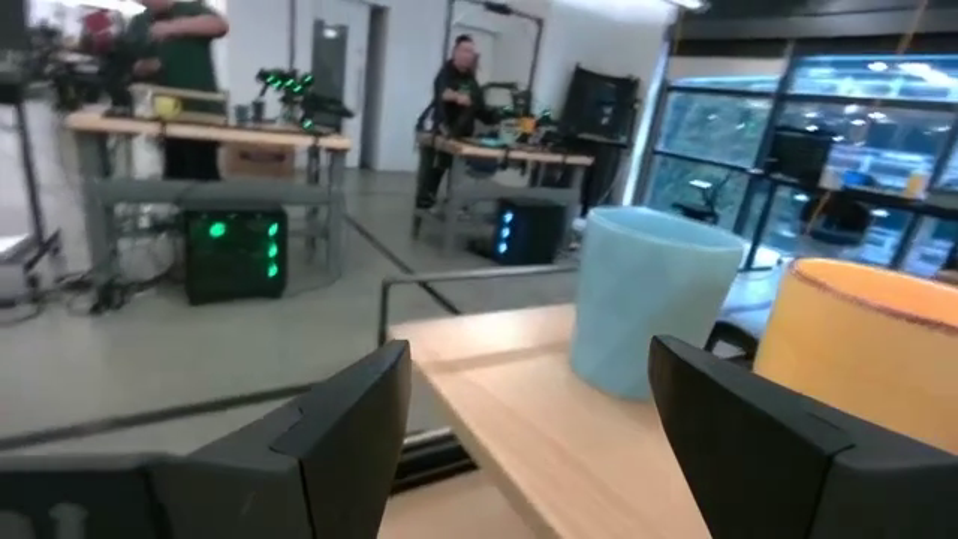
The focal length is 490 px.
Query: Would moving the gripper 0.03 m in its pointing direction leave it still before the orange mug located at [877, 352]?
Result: yes
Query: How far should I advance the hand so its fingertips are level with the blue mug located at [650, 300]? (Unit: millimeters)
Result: about 141 mm
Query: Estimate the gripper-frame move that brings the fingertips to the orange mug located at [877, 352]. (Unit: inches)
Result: right: 5.0 in, down: 1.1 in, forward: 2.0 in
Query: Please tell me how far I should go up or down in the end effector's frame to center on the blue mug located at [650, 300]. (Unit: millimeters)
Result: down: 45 mm
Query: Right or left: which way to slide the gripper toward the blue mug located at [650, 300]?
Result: right
